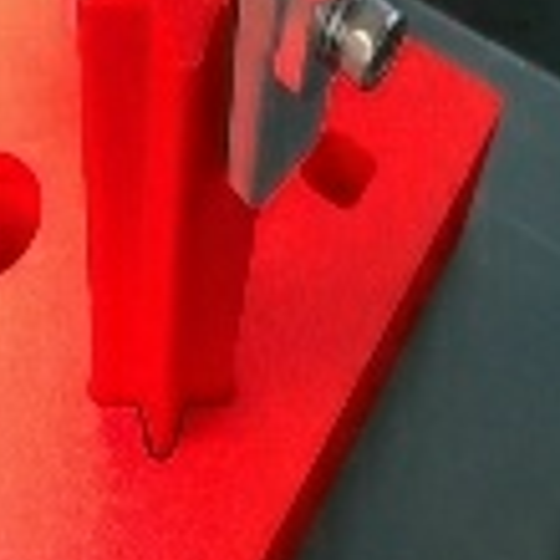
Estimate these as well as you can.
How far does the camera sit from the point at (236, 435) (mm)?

Around 202 mm

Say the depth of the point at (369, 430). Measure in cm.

Around 26.0 cm

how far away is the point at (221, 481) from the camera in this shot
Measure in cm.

Around 19.7 cm

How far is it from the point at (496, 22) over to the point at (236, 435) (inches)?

Around 7.3 in

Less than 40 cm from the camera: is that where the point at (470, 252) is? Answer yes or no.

Yes

